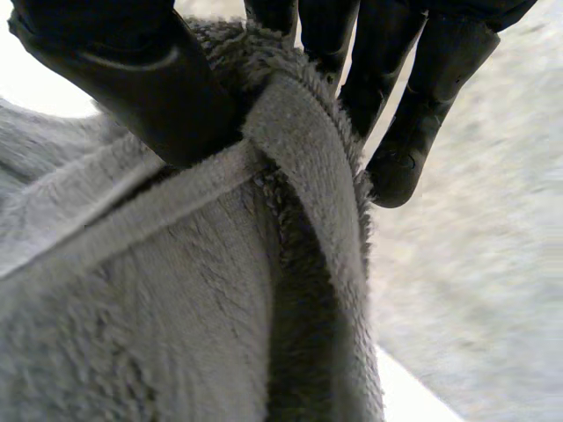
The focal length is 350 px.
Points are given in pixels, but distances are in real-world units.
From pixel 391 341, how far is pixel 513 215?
29.2 cm

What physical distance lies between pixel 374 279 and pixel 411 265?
0.228 feet

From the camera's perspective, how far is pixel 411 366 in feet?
1.98

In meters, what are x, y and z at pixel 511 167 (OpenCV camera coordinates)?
(0.373, -0.065, 0.549)

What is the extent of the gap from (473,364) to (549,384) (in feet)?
0.33

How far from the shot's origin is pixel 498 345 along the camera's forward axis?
1.814 ft

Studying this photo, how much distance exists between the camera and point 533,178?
0.54 metres

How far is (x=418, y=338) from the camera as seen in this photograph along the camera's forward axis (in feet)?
1.97

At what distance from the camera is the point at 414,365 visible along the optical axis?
60.0cm

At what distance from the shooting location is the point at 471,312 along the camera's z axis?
0.57m

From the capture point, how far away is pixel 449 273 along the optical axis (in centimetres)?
58.1

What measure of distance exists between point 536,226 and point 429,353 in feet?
0.89

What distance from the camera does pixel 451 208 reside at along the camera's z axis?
58.2 centimetres

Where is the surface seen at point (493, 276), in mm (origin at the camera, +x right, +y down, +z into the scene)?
(349, 111, 556)

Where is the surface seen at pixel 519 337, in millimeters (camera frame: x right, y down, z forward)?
(381, 204, 542)

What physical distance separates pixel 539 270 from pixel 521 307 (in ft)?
0.21

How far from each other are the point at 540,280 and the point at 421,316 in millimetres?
187

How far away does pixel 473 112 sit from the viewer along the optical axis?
1.873ft
